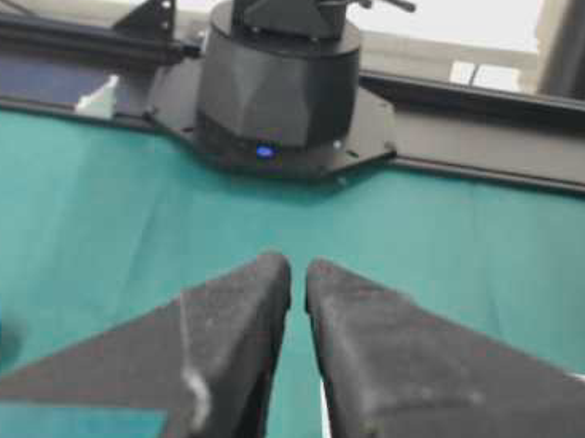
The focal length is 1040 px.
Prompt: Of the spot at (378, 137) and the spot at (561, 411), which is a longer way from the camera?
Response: The spot at (378, 137).

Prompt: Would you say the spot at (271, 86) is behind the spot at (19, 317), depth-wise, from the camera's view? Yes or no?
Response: Yes.

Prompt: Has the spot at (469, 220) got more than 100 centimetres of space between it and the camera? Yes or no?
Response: No.

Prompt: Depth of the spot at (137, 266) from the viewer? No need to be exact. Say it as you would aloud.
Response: Sixty-six centimetres.

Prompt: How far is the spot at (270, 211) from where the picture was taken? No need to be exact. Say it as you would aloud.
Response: Seventy-five centimetres.

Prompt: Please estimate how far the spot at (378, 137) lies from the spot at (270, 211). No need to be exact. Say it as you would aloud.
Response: Fifteen centimetres.

